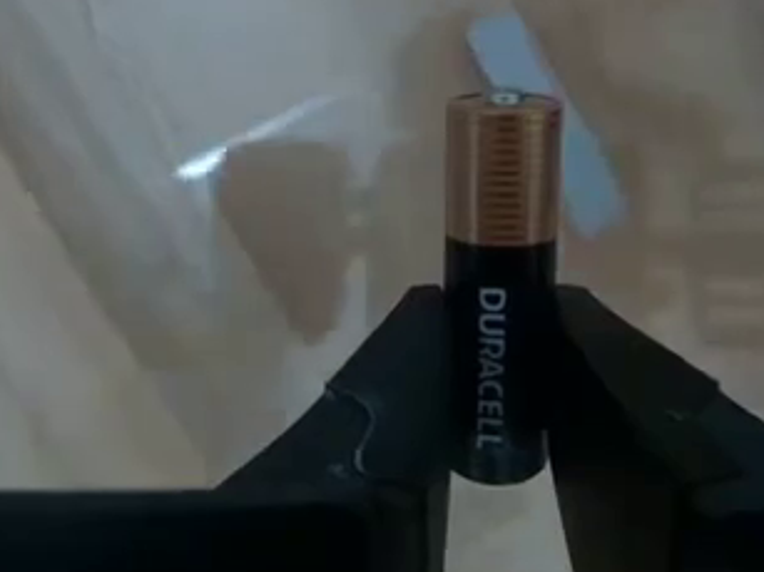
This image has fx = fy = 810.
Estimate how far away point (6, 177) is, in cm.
15.0
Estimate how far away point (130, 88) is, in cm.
14.5
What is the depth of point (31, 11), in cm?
14.5
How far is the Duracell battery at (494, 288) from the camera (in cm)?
9.1
